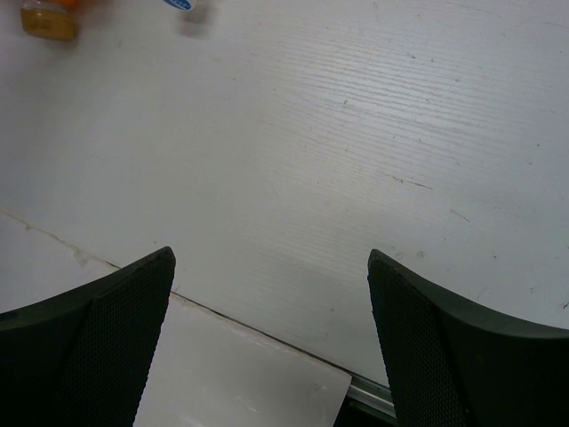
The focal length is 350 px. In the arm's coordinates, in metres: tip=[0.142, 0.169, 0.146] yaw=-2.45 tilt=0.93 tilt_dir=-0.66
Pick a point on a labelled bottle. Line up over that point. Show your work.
Labelled bottle: pixel (46, 18)
Going straight down, the gripper lands at: (323, 241)
Offset right in the image ≈ -0.244 m
Offset up in the image ≈ 0.195 m
Image right, in the arm's axes = (cos(yaw), sin(yaw)) = (cos(-2.45), sin(-2.45)) = (-0.770, -0.638)
Image up, in the arm's axes = (-sin(yaw), cos(yaw)) = (0.638, -0.770)
Move = offset right · image right + offset up · image up = -0.244 · (-0.770, -0.638) + 0.195 · (0.638, -0.770) = (0.312, 0.006) m
Target = tip + move = (0.142, 0.169) + (0.312, 0.006) = (0.454, 0.175) m
Distance to move = √(0.312² + 0.006²) = 0.312 m
Lined up already (within 0.02 m)? 0.312 ≥ 0.02, so no
